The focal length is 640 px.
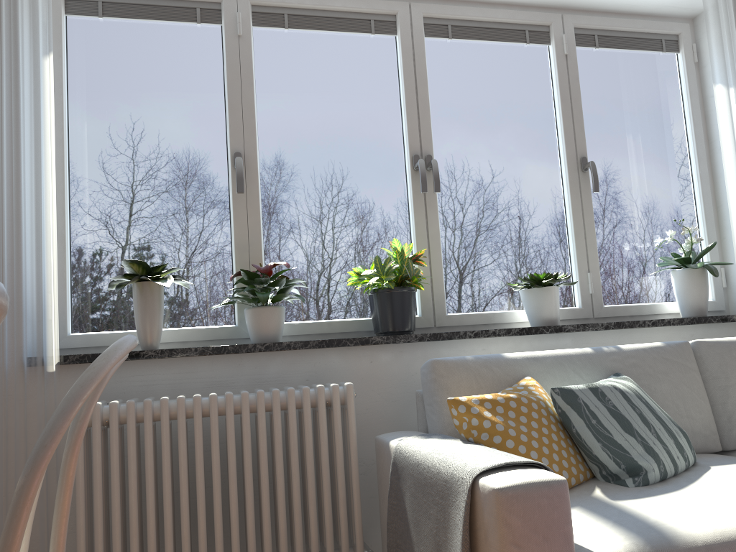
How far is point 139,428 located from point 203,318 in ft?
1.81

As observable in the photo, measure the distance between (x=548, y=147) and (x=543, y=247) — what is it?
48 cm

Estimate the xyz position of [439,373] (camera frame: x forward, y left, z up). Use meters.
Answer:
(2.10, -0.24, -0.28)

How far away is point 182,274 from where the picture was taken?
2.50m

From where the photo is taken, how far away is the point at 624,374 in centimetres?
221

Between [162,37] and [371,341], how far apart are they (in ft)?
4.92

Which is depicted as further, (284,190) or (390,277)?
(284,190)

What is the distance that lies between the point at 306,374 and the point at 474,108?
4.77ft

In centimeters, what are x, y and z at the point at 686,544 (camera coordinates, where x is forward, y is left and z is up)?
(135, -67, -54)

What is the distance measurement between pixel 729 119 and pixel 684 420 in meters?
1.46

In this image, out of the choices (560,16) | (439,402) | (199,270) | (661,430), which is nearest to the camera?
(661,430)

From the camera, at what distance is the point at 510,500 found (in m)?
1.25

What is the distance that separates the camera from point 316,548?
203cm

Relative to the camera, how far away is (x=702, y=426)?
222 cm

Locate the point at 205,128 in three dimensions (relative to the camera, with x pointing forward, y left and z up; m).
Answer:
(2.59, 0.66, 0.65)

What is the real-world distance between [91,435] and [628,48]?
9.63 ft

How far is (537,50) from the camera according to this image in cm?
302

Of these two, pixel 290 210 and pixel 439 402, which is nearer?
pixel 439 402

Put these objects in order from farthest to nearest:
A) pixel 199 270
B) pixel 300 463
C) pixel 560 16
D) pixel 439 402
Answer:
pixel 560 16, pixel 199 270, pixel 300 463, pixel 439 402

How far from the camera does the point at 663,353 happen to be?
2297 millimetres

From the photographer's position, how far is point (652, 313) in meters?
2.95

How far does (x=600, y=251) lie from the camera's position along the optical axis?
2968 millimetres

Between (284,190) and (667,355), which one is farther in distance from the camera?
(284,190)
